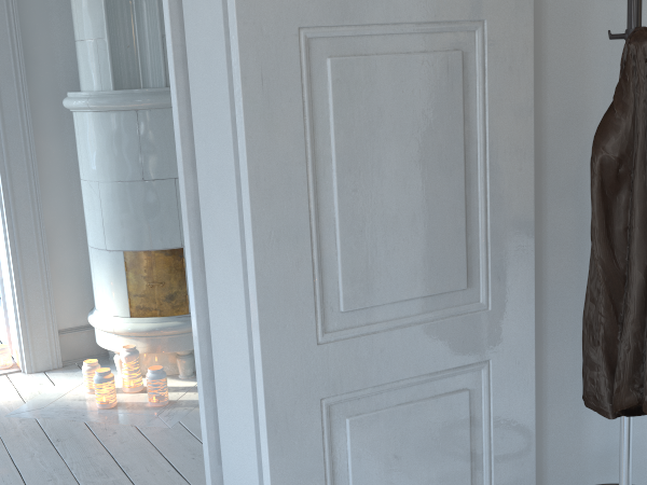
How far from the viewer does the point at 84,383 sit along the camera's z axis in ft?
14.2

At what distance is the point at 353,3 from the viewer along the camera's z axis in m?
1.81

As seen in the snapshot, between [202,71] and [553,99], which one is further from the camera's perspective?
[553,99]

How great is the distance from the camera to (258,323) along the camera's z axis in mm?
1809

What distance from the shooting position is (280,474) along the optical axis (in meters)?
1.88

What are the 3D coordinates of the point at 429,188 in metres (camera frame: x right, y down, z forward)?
(0.22, -0.11, 1.94)

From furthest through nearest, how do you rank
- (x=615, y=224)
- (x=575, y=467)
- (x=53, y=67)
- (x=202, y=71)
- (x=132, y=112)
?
(x=53, y=67)
(x=132, y=112)
(x=575, y=467)
(x=202, y=71)
(x=615, y=224)

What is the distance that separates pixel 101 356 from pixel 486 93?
3.37 m

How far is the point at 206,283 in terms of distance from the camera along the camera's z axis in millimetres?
2134

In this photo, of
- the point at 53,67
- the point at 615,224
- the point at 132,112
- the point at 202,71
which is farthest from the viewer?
the point at 53,67

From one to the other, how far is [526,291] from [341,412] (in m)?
0.50

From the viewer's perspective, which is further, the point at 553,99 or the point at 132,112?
the point at 132,112

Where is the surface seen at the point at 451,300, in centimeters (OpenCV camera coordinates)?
(27, 12, 202)

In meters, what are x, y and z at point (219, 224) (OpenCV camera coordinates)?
(-0.21, -0.04, 1.95)

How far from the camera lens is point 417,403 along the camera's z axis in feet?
6.59

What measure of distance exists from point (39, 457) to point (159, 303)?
98cm

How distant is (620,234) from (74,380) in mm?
3309

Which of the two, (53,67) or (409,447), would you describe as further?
(53,67)

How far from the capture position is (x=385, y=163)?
1.89 metres

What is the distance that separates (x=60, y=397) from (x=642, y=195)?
10.5 feet

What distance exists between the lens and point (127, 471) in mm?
3466

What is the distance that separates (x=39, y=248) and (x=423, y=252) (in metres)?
3.10

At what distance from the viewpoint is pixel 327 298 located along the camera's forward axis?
1879 millimetres
